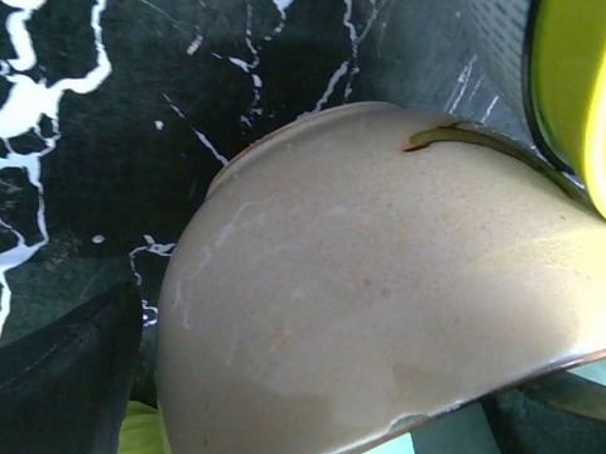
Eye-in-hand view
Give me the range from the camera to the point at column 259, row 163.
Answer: Roughly 11.6 cm.
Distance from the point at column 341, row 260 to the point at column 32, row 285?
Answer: Roughly 10.2 cm.
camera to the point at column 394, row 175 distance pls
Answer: Roughly 10.1 cm.
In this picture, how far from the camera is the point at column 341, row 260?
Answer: Roughly 9.3 cm.
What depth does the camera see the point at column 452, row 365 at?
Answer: Roughly 8.1 cm.
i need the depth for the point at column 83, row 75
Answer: Roughly 11.7 cm.
